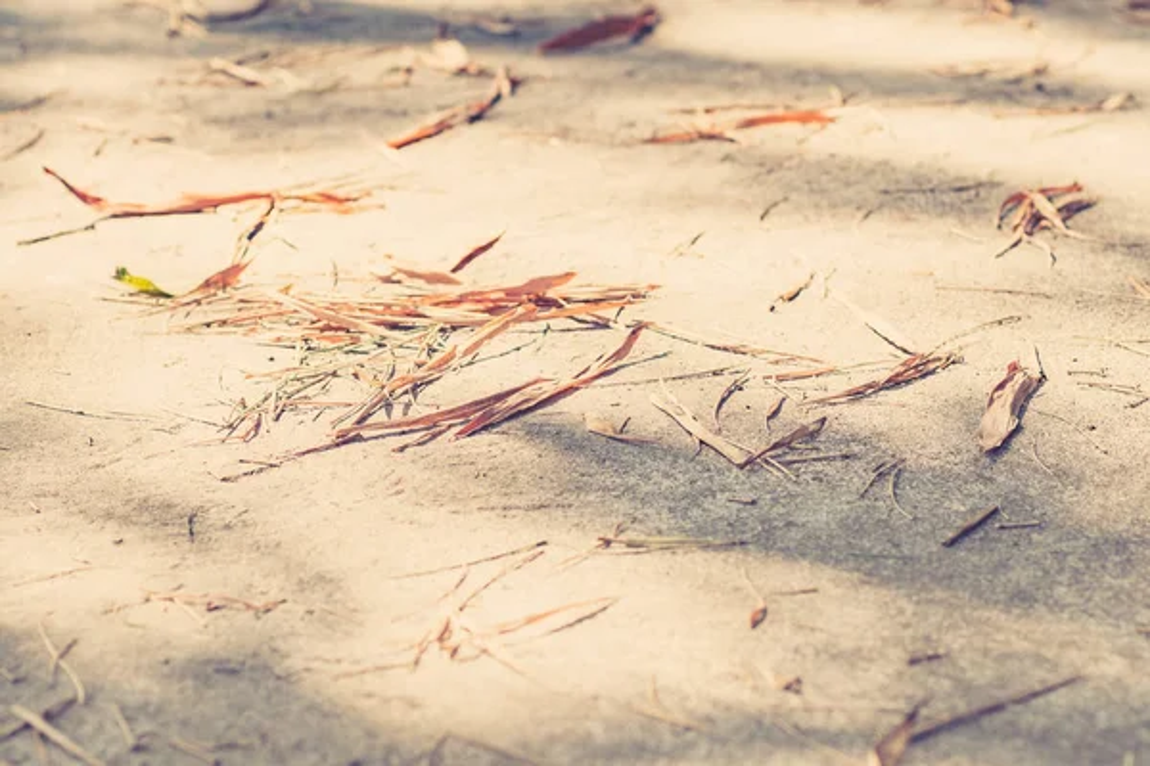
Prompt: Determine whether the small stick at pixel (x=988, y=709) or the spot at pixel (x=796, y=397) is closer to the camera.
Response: small stick at pixel (x=988, y=709)

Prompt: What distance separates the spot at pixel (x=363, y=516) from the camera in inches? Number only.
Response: 33.9

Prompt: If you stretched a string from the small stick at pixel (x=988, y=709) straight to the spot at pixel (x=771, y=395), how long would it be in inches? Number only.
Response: 8.6

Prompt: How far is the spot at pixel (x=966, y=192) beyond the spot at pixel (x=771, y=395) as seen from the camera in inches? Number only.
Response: 7.2

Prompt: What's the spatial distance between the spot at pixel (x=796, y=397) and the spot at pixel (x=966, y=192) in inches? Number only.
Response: 9.8

